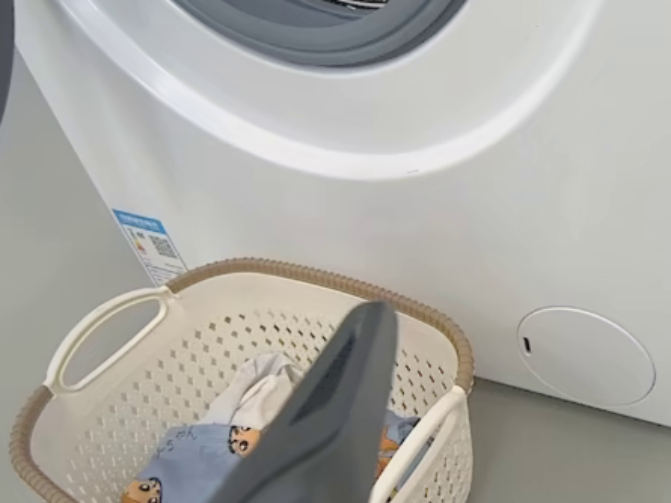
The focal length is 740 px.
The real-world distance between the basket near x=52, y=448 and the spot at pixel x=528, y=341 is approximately 33 cm.
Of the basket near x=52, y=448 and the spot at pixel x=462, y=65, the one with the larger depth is the basket near x=52, y=448.
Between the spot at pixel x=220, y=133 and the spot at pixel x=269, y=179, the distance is 5 cm.
